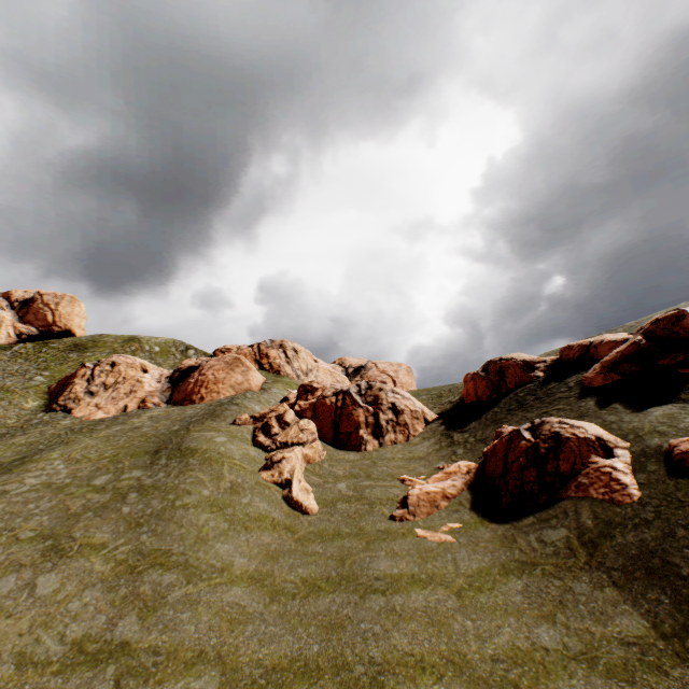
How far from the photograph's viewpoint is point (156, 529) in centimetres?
1452

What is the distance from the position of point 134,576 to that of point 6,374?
48.5m

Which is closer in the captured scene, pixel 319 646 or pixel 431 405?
pixel 319 646

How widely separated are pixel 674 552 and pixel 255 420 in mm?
22836

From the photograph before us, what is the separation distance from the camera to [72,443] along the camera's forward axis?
2389 centimetres

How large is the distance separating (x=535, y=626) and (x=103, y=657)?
38.6 feet

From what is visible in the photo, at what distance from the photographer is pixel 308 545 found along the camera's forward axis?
14.4m

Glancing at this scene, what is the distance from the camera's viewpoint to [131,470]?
61.5ft

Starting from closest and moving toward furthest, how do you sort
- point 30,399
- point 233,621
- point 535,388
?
1. point 233,621
2. point 535,388
3. point 30,399

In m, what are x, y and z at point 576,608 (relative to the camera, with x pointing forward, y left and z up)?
(9.32, -6.28, -7.15)

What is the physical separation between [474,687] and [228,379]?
30494mm

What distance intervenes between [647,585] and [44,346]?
7041 centimetres

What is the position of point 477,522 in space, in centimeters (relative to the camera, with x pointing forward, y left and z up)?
(1430, -552, -740)

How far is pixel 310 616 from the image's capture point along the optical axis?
1061cm

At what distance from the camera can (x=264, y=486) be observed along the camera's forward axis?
18.5 meters

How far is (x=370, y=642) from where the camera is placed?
9.36 m

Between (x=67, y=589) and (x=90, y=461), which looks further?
(x=90, y=461)

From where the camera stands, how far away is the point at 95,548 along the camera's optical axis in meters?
13.4

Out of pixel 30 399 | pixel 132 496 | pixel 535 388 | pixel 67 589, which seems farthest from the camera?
pixel 30 399

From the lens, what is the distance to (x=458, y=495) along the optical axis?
55.1 feet

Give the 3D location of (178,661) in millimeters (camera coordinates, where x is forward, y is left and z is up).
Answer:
(9266, 4474, -8527)

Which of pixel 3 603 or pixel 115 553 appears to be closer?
pixel 3 603

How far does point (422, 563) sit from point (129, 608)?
32.2ft
